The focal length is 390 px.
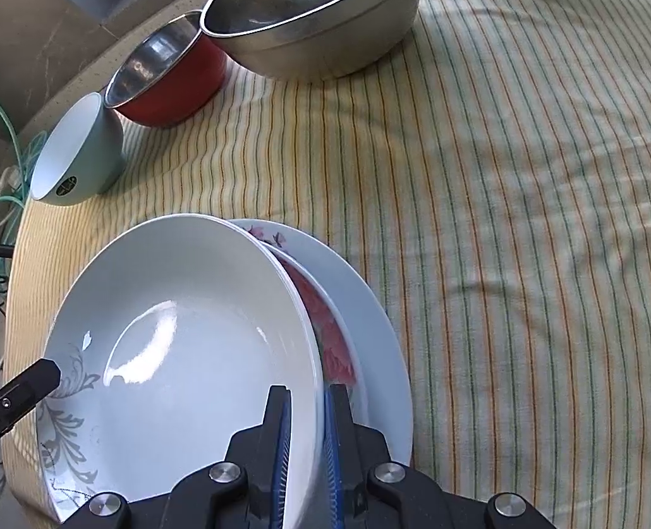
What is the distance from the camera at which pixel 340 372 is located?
13.9 centimetres

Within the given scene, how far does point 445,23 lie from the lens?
223 mm

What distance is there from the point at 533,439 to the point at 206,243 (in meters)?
0.167

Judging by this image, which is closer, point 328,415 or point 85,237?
point 328,415

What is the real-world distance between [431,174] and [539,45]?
0.123 m

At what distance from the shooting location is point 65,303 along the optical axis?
7.31 inches

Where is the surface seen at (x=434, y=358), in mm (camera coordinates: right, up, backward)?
(50, -41, -168)

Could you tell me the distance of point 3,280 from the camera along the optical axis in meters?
0.407

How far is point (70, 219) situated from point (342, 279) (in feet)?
1.044

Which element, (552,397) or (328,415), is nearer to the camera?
(328,415)

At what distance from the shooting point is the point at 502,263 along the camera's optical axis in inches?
6.63

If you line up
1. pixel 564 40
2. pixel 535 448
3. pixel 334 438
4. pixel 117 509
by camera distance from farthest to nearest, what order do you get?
pixel 564 40 > pixel 535 448 > pixel 334 438 > pixel 117 509

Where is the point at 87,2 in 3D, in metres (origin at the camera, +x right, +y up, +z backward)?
(-0.316, 0.371, -0.372)

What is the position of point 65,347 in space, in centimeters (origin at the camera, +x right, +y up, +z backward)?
(-14.9, -4.5, -18.5)

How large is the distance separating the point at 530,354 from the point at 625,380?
0.049 m

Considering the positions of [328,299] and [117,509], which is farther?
[328,299]

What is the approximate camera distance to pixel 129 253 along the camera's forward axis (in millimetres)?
184

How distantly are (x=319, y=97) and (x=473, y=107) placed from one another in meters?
0.099

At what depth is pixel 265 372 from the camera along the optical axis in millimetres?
153

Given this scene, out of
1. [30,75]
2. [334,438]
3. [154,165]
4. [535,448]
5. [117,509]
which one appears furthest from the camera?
[30,75]

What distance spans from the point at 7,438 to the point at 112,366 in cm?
29.2

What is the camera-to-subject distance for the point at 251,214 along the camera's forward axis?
233 mm

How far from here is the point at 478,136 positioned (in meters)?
0.188
